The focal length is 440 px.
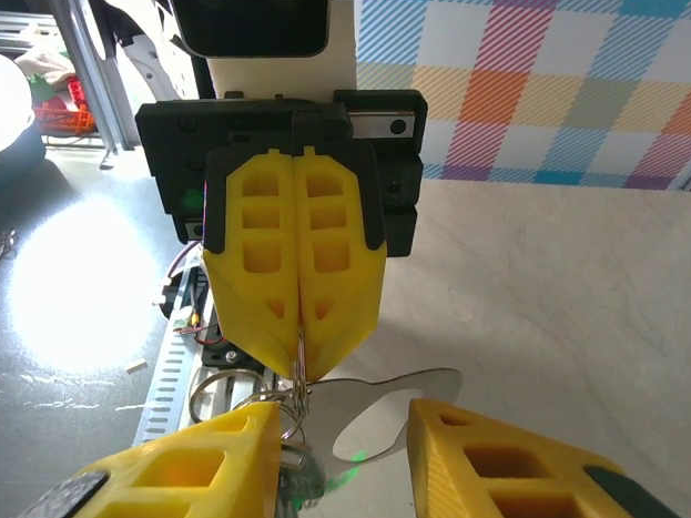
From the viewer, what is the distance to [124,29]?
0.394m

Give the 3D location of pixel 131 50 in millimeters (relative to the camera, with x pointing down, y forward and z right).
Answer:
(-198, 408, -204)

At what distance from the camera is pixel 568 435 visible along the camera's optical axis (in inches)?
18.06

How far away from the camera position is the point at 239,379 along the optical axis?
1.537 feet

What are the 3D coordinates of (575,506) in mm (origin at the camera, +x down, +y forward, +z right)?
(32, 56, 30)

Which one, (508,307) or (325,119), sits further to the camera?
(508,307)

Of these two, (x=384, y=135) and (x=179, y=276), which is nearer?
(x=384, y=135)

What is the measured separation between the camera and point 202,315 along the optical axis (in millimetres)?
519

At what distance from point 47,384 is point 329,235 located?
470mm

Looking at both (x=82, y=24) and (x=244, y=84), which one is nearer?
(x=244, y=84)

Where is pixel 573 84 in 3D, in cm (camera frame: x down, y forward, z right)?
(-26.8, 67.4, 35.2)

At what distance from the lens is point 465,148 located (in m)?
0.757

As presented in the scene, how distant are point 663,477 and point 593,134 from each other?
1.763 feet

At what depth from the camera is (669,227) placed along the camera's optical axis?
69.8cm

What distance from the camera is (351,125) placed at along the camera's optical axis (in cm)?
14.3

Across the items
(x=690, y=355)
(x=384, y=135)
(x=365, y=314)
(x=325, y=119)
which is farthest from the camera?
(x=690, y=355)

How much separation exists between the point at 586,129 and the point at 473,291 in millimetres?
385

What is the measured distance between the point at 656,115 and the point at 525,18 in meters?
0.305

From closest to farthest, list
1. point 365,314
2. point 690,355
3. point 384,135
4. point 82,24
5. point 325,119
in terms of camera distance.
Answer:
point 365,314 → point 325,119 → point 384,135 → point 690,355 → point 82,24

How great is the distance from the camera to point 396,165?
0.541ft

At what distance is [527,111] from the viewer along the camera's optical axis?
707 millimetres

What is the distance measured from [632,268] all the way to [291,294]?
0.671m

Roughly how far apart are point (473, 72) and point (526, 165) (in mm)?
222
